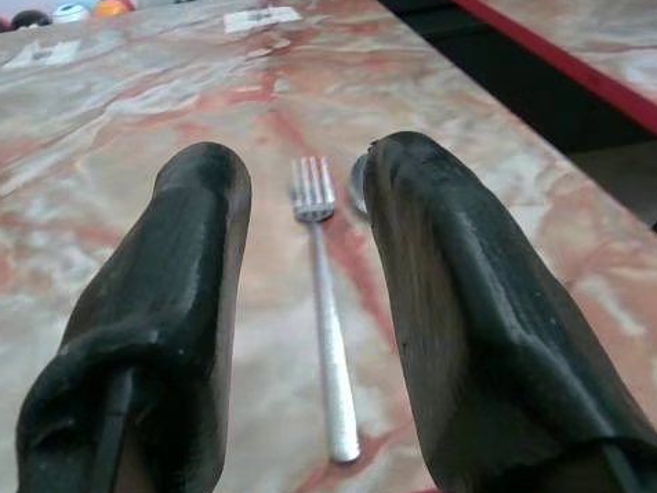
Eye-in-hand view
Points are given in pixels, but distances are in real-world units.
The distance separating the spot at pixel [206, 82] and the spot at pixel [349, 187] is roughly 10.7 inches.
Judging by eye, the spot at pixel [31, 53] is 29.3 inches from the camera.
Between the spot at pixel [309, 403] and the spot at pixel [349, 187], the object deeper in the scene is the spot at pixel [349, 187].
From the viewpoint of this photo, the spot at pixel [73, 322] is 2.7 inches away.
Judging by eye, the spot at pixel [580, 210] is 12.2 inches from the camera.
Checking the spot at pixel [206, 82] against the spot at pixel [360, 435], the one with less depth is the spot at pixel [360, 435].
